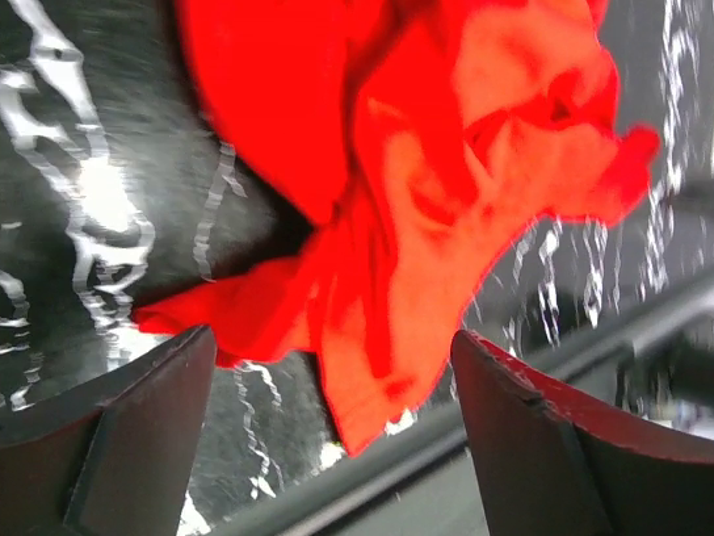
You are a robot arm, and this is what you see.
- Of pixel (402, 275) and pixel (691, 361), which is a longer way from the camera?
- Looks like pixel (691, 361).
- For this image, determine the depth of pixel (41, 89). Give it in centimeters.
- I'd estimate 16.3 cm.
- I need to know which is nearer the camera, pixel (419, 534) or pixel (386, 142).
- Pixel (386, 142) is closer to the camera.
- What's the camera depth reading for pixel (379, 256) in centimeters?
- 20.3 cm.
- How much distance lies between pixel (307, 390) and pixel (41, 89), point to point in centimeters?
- It comes to 16.5 cm.
